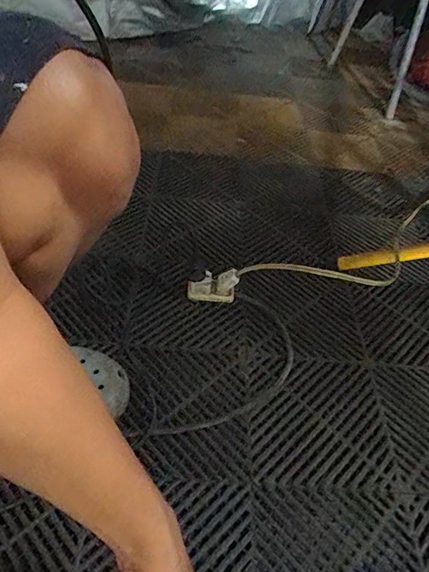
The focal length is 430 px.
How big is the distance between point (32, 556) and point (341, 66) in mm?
1793

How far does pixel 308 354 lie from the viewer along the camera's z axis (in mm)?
695

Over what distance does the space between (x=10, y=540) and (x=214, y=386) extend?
0.31 metres

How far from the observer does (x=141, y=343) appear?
677 mm

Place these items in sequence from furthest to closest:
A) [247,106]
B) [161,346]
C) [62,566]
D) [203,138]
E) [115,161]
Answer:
[247,106] > [203,138] > [161,346] > [62,566] > [115,161]

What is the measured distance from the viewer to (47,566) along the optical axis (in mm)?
470

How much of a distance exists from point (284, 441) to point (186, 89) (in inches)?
45.65

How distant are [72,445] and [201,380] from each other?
35.6 cm

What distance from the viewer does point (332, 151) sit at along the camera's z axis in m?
1.18

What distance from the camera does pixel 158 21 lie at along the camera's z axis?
62.79 inches

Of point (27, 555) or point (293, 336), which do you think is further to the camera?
point (293, 336)

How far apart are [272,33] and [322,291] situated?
1.27 m

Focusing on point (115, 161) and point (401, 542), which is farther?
point (401, 542)

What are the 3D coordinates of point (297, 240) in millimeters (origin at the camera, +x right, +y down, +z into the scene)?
(174, -96, 894)

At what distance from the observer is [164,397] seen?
2.030 ft

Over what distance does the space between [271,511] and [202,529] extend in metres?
0.09

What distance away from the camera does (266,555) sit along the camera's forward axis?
496 millimetres

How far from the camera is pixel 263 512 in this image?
1.731 ft

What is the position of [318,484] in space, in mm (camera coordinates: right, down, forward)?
(135, 258, 553)

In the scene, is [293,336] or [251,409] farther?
[293,336]

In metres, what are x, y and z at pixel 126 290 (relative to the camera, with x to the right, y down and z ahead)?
(-0.155, 0.007, 0.753)

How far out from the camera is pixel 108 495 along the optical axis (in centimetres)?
31.5

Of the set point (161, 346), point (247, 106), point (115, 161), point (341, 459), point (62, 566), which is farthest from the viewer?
point (247, 106)
